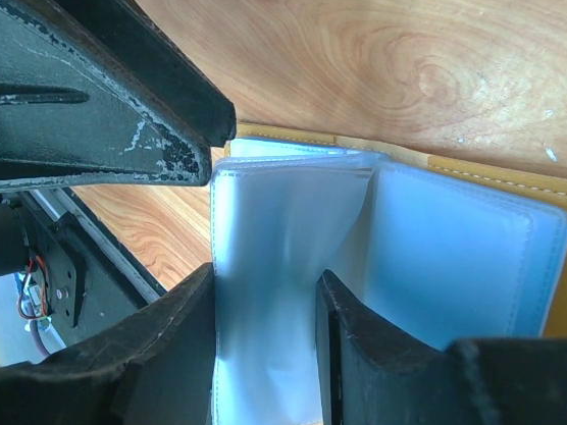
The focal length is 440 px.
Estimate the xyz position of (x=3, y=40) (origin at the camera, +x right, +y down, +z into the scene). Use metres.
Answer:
(-0.065, -0.040, 0.102)

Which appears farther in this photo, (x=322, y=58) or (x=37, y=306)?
(x=37, y=306)

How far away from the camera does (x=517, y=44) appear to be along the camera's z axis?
0.389 feet

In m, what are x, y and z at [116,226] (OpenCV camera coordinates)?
(-0.111, 0.010, 0.292)

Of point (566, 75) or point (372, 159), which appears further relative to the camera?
point (372, 159)

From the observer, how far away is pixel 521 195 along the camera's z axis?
0.12m

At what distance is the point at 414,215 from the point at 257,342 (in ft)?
0.20

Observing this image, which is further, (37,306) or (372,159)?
(37,306)

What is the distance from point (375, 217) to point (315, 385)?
0.06 m

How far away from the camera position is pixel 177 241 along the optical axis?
0.25 meters

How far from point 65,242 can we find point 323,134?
26.4 centimetres

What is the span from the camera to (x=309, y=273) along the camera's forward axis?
13.9 cm

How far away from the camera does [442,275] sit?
12.4 centimetres

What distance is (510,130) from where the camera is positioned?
0.12 metres

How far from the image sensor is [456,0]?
0.13 metres

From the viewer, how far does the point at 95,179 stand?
12.0cm

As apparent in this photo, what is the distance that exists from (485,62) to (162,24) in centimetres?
16.1
